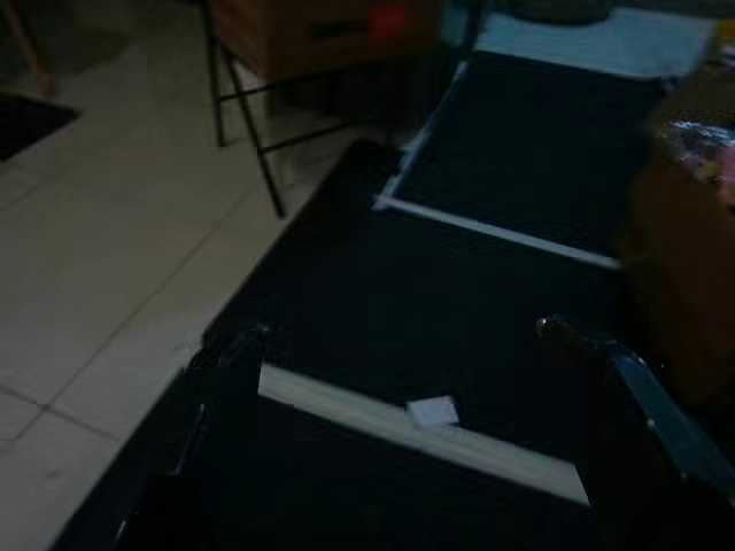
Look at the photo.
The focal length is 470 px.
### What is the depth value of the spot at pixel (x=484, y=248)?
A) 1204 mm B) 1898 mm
A

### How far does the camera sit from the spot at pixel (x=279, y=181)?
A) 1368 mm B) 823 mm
A

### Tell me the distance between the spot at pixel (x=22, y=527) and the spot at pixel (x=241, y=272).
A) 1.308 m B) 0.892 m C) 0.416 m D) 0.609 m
D

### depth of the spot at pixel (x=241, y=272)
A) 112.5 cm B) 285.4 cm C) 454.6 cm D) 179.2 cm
A

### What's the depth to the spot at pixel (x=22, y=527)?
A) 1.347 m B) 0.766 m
B

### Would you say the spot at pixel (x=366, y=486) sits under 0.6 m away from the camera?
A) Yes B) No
B

